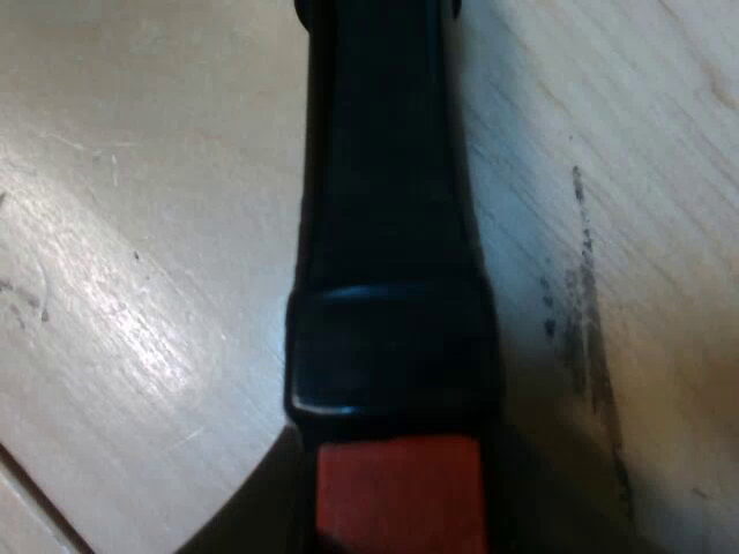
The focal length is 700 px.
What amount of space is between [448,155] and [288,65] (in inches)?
2.21

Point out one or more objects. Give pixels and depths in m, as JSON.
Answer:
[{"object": "handle", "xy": [394, 231], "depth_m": 0.092}]

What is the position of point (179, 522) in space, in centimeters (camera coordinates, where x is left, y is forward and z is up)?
(3.7, 13.1, -4.3)

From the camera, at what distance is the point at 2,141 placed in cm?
14.0

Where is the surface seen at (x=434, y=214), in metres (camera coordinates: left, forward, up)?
(-0.007, 0.093, 0.010)

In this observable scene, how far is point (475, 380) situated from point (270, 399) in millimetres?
58

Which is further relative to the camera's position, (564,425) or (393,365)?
(564,425)

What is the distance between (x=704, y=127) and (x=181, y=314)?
10.5 centimetres

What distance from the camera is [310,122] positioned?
10.1cm

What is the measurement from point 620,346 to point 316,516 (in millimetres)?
72

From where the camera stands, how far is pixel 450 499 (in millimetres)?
84

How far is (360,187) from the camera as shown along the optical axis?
9.5 centimetres

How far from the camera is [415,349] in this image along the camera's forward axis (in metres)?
0.087

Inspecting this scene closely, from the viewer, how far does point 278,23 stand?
0.140 metres

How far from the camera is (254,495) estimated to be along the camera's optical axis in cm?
8.0

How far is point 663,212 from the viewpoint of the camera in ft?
0.437

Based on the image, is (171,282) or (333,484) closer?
(333,484)
